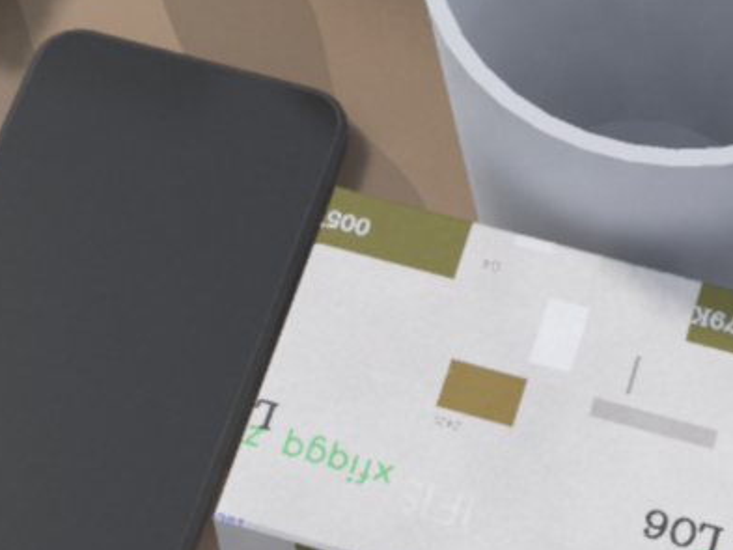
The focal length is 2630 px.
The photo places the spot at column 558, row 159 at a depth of 16.6 in.
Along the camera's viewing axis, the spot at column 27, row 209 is 20.6 in out.
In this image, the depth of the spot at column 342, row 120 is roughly 20.9 in.
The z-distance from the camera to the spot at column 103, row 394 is 19.8 in.
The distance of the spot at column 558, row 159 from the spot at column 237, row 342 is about 4.2 in.
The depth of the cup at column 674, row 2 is 19.8 in.
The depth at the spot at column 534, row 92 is 20.2 in.
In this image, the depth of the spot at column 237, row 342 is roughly 20.0 in.
